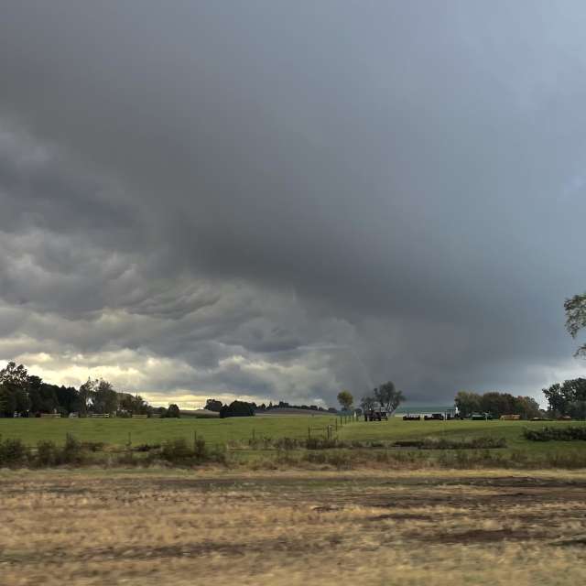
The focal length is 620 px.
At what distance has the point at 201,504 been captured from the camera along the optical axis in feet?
72.4

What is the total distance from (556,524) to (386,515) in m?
4.90

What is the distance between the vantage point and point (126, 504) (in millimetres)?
21844

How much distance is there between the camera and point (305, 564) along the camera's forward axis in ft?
42.1

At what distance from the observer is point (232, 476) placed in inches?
1363

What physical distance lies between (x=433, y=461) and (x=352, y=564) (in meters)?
30.2

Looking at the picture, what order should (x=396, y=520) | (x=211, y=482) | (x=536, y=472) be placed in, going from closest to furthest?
(x=396, y=520) < (x=211, y=482) < (x=536, y=472)

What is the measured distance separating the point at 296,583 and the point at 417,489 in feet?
55.8

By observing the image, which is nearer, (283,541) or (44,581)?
(44,581)

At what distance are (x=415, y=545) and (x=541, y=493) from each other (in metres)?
13.3

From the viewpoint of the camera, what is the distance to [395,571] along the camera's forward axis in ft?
40.0

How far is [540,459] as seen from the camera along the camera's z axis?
42.6 metres

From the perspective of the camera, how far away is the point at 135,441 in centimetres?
7406

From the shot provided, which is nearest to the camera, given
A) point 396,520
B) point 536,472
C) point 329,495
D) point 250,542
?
point 250,542

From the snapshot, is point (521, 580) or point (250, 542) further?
point (250, 542)

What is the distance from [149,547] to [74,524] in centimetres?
438

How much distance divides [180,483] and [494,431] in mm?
53989

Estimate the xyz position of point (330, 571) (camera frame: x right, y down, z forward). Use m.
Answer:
(0.72, 5.45, 12.21)

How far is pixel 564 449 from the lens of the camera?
53.1 metres

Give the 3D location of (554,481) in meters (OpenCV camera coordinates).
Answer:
(13.03, 9.38, 31.14)

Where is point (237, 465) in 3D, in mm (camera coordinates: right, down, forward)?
(-3574, 11136, 40312)

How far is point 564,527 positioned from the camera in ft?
57.0

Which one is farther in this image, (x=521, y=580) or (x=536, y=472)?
(x=536, y=472)
